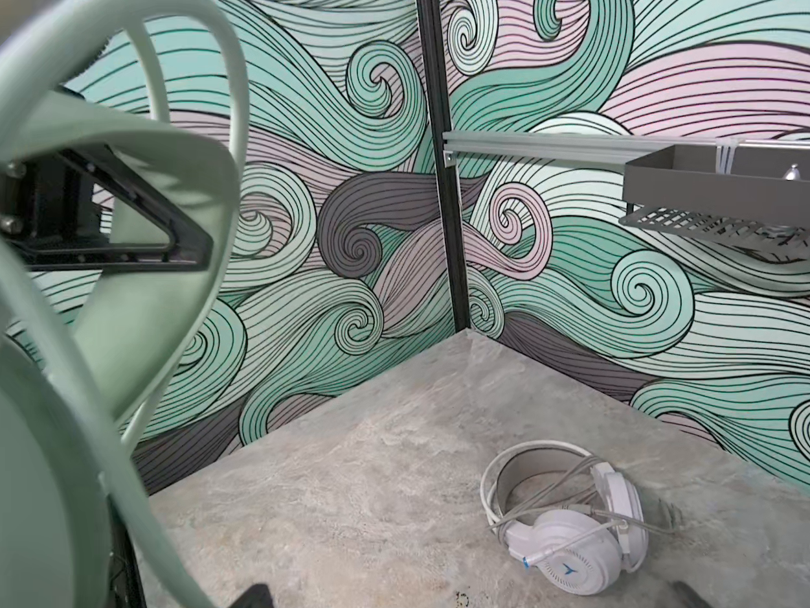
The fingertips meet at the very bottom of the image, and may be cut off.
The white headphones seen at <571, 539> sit 0.396 m from the gripper's fingertips.
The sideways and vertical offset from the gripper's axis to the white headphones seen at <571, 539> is 0.115 m right and 0.275 m down.
